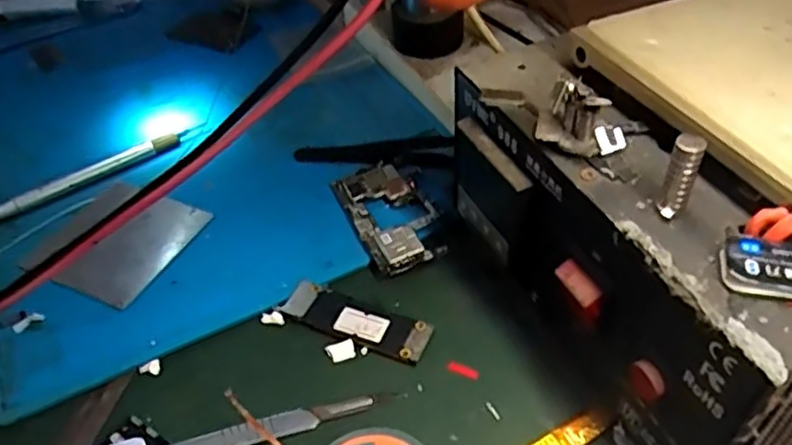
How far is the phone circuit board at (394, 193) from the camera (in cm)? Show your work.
Edges: (365, 168), (419, 263)
Physical span: about 5.3 cm
Span in pixels = sqrt((419 - 365)^2 + (263 - 168)^2) = 109 px
Focal length: about 670 px
Distance = focal length * physical span / span in pixels = 670 * 5.3 / 109 = 32.6 cm
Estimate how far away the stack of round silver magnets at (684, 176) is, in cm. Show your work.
Edges: (694, 134), (665, 219)
Physical span: about 2.5 cm
Span in pixels = sqrt((694 - 665)^2 + (219 - 134)^2) = 90 px
Distance = focal length * physical span / span in pixels = 670 * 2.5 / 90 = 18.6 cm
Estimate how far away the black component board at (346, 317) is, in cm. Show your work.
Edges: (288, 298), (427, 346)
Physical span: about 6.2 cm
Span in pixels = sqrt((427 - 288)^2 + (346 - 298)^2) = 147 px
Distance = focal length * physical span / span in pixels = 670 * 6.2 / 147 = 28.3 cm
